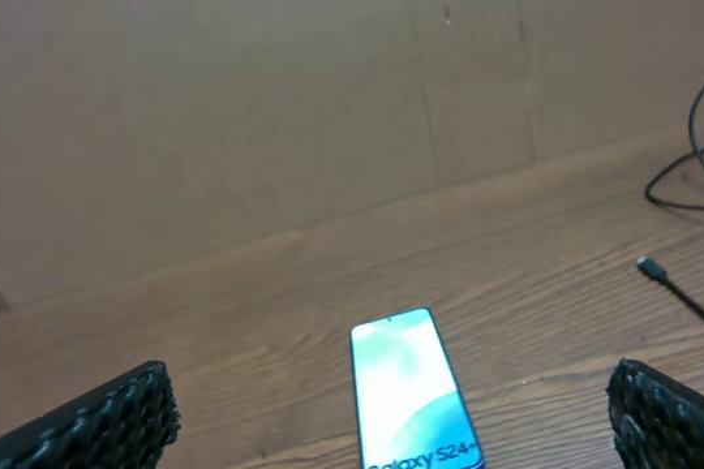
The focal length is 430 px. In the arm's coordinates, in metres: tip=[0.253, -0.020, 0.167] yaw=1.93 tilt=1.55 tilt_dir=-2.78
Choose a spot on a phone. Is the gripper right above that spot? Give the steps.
Phone: pixel (412, 416)
Where the gripper would land: below the image
Error right in the image ≈ -0.014 m
Error up in the image ≈ 0.129 m
Image right, in the arm's axes = (cos(yaw), sin(yaw)) = (cos(1.93), sin(1.93)) = (-0.352, 0.936)
Image up, in the arm's axes = (-sin(yaw), cos(yaw)) = (-0.936, -0.352)
Move = error right · image right + error up · image up = -0.014 · (-0.352, 0.936) + 0.129 · (-0.936, -0.352) = (-0.116, -0.059) m
New position = tip + move = (0.253, -0.020) + (-0.116, -0.059) = (0.137, -0.079) m
Length of the move = √((-0.116)² + (-0.059)²) = 0.130 m
Lined up (within 0.02 m)? 0.130 ≥ 0.02, so no
